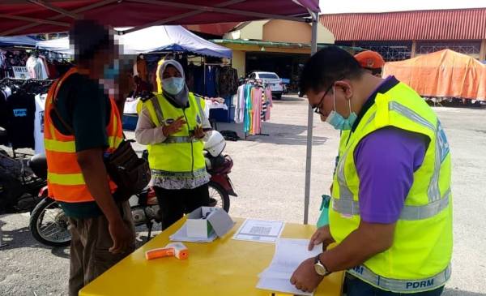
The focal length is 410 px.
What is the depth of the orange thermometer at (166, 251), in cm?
210.2
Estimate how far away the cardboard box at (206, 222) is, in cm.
240.1
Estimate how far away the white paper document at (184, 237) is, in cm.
237.3
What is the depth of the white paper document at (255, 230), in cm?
252.9
